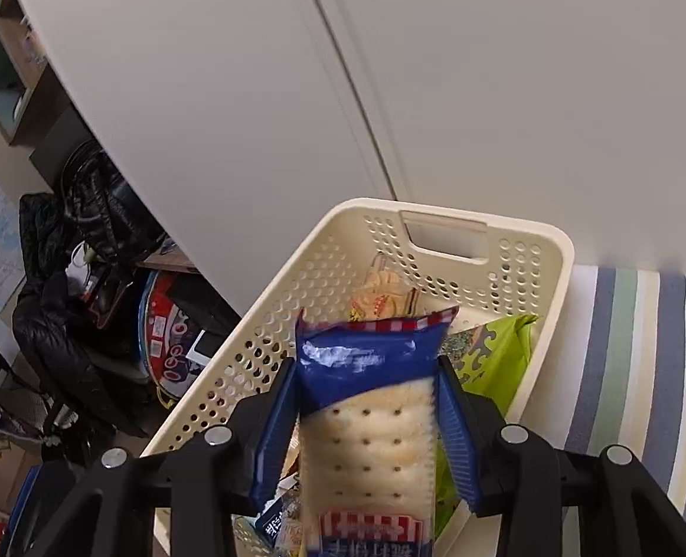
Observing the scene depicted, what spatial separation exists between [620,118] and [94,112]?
0.60 m

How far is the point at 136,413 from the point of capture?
3.386 feet

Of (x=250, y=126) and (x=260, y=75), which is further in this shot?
(x=250, y=126)

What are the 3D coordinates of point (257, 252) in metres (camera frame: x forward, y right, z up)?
(0.512, -0.123, 0.037)

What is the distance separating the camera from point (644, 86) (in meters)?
0.14

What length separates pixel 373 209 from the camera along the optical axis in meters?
0.28

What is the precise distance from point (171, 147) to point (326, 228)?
0.847ft

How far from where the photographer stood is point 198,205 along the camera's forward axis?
0.48m

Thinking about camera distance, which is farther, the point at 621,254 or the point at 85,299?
the point at 85,299

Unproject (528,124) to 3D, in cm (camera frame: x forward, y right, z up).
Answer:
(21.2, 12.7, 10.7)

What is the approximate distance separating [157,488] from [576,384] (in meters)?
0.27

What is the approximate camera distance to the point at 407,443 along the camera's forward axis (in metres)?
0.10

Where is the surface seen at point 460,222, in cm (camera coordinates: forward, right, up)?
(23.5, 7.9, 3.8)

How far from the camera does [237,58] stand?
10.29 inches

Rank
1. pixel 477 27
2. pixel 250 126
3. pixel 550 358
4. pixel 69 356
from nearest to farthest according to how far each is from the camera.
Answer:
pixel 477 27, pixel 550 358, pixel 250 126, pixel 69 356

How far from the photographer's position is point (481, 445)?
0.254ft

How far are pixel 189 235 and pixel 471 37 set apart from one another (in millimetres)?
513

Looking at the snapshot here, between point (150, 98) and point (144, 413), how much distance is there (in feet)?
3.64

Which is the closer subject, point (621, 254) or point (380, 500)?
point (380, 500)

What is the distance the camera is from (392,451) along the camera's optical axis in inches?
3.91

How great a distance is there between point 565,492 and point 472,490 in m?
0.02

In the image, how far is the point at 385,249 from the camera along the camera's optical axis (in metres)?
0.31

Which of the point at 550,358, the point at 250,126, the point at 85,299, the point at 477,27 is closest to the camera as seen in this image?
the point at 477,27
